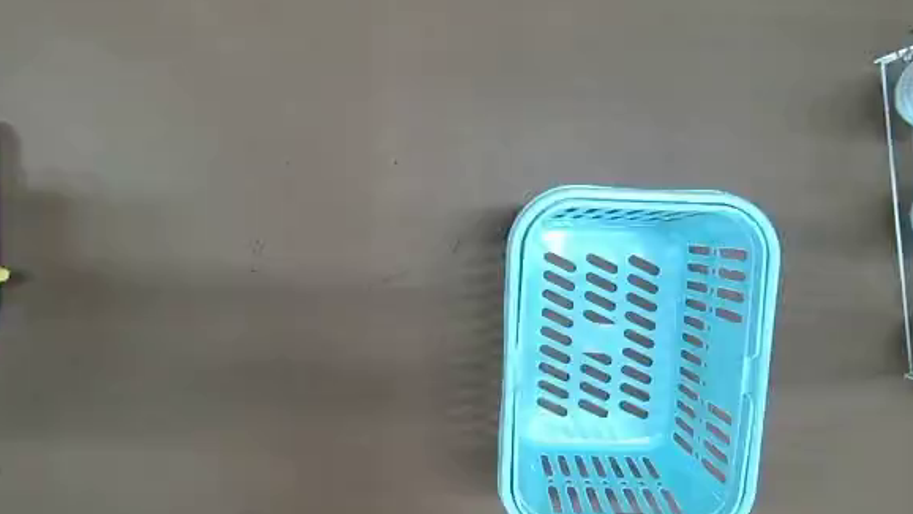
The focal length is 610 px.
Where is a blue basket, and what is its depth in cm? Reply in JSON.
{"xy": [638, 359], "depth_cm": 61.0}
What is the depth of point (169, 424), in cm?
61.2
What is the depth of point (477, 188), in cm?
58.7
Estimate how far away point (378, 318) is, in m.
0.602
